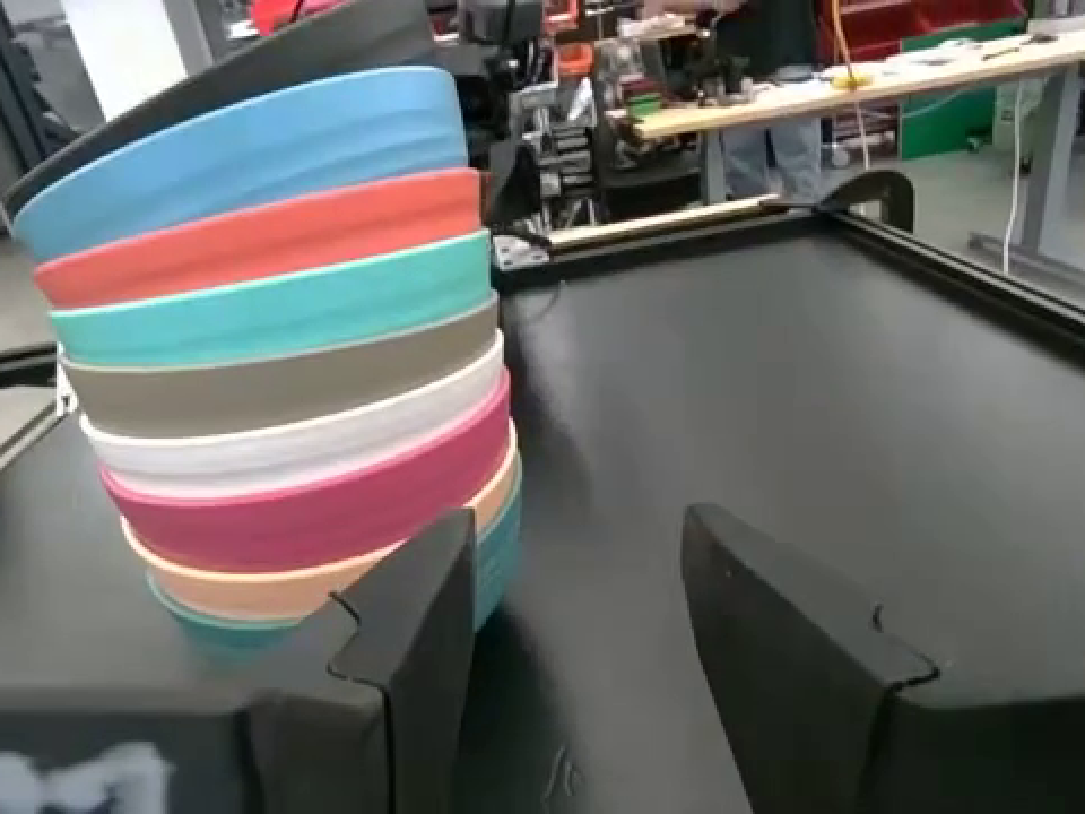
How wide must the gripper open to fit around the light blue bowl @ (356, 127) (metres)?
0.023 m
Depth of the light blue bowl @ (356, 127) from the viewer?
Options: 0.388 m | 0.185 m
0.185 m
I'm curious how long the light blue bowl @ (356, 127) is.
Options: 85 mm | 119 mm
119 mm
